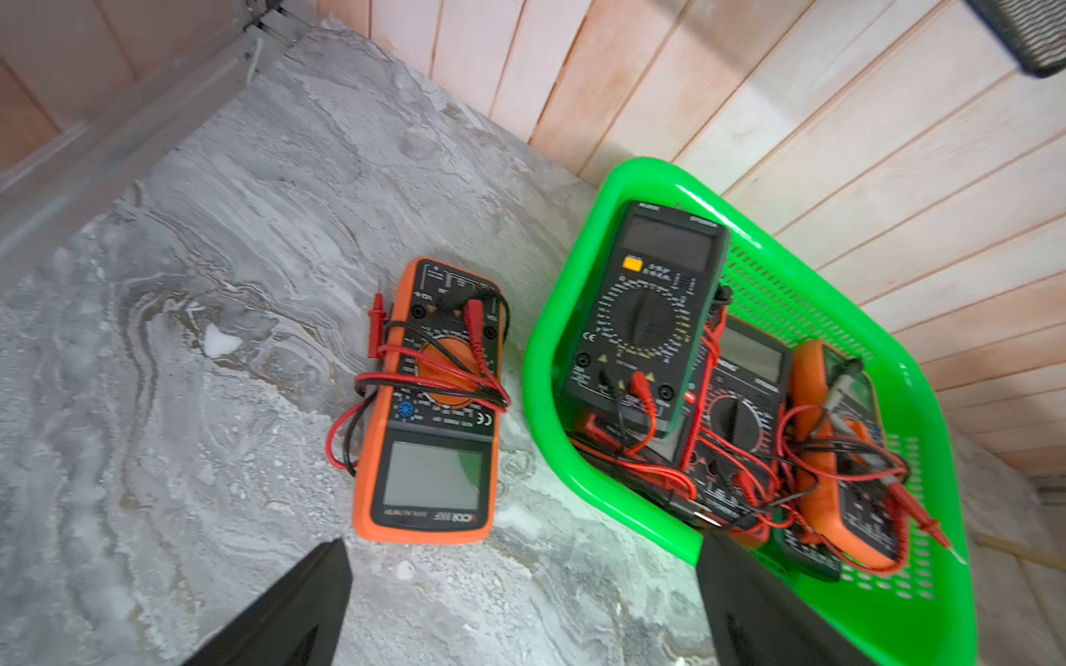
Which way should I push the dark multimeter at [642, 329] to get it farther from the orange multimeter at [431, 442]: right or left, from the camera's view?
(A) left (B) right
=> B
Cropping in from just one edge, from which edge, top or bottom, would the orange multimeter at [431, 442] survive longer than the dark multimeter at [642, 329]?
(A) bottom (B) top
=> B
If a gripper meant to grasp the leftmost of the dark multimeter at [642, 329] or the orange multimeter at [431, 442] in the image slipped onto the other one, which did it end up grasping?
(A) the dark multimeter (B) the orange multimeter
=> A
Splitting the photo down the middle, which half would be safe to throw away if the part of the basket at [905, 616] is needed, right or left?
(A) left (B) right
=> A
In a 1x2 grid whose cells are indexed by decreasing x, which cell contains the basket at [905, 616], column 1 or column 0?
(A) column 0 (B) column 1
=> A
